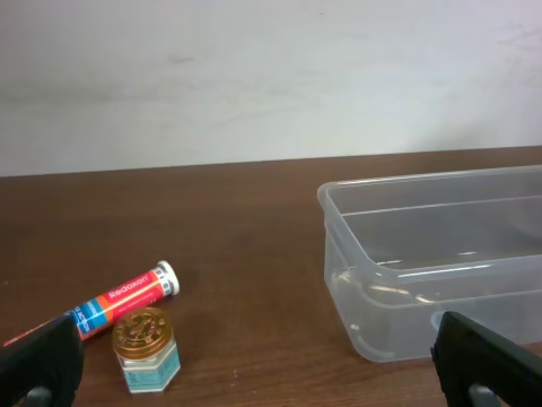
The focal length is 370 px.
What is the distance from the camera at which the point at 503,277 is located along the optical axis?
0.239 m

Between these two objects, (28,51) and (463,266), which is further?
(28,51)

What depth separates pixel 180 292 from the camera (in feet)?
1.157

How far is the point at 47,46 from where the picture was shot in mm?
502

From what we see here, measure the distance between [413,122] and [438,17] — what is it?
6.41 inches

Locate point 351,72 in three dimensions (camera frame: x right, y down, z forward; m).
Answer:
(0.127, -0.205, 0.580)

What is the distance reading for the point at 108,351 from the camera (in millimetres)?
292

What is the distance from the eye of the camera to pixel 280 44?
545 millimetres

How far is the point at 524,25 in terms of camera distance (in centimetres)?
57.9

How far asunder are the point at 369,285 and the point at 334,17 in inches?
17.55

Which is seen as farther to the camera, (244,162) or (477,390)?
(244,162)

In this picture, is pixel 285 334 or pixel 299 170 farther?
pixel 299 170

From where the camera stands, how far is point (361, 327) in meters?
0.267

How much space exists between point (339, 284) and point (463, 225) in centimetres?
16.9

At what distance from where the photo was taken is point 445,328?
0.092 meters

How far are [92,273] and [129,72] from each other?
0.309 meters

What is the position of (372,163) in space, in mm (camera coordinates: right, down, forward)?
(169, -67, 618)

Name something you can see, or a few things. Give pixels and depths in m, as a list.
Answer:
- tube [120, 302]: 0.305 m
